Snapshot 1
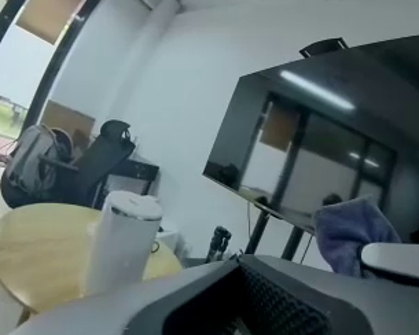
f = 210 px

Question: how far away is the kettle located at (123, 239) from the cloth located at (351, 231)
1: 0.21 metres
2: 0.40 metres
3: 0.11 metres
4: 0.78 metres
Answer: 2

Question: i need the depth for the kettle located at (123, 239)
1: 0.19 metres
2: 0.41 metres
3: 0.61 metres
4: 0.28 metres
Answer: 2

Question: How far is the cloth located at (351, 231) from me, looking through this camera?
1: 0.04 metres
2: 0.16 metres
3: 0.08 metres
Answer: 2

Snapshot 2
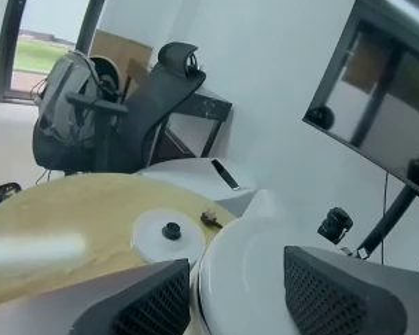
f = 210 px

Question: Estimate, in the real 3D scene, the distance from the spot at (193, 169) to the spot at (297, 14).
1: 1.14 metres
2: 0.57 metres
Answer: 1

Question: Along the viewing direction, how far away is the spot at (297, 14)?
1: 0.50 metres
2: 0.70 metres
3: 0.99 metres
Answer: 3

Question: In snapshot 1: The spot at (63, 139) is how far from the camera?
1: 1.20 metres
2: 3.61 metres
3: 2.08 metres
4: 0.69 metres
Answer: 1

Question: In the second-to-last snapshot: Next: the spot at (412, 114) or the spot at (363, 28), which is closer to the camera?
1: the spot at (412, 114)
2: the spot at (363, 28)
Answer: 1

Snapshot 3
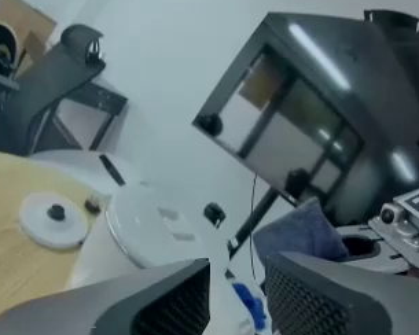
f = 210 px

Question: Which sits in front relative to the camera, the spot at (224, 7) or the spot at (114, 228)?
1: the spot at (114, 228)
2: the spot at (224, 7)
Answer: 1

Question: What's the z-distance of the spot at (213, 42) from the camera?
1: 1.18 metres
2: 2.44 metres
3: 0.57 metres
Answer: 1

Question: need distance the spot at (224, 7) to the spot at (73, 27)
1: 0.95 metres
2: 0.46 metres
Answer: 1

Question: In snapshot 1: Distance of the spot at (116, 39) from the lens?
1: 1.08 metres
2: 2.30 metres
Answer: 2

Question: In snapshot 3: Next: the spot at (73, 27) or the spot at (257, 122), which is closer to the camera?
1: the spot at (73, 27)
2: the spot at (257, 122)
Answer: 2

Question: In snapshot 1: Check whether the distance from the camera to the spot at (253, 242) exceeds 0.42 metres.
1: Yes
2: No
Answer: 1

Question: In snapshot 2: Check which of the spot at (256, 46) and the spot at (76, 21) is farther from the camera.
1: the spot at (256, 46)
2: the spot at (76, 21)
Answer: 2

